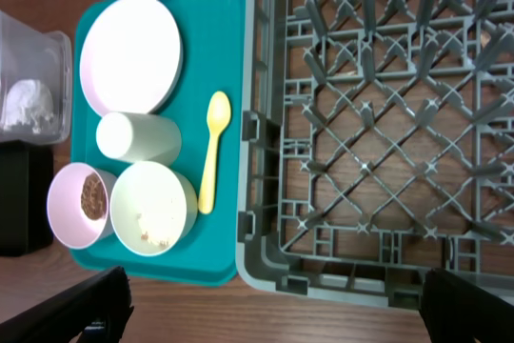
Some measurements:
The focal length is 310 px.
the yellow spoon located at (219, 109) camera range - 403 mm
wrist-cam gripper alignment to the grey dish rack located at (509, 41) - right: 188 mm / up: 63 mm
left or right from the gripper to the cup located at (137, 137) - left
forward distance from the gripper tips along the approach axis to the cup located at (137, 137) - 277 mm
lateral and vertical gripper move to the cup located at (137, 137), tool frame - left: 166 mm / down: 46 mm
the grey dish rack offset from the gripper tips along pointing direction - 196 mm
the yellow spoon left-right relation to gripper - left
